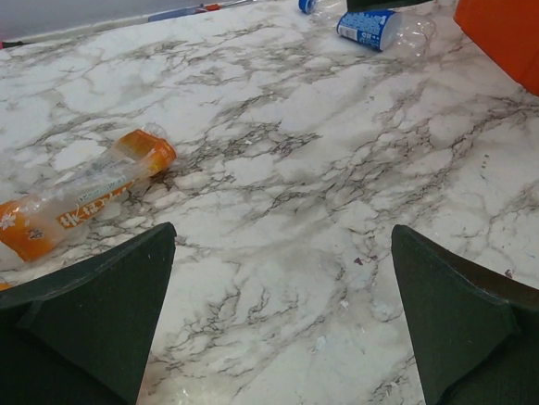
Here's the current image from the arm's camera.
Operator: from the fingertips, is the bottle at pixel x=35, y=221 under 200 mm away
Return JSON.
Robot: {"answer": false}
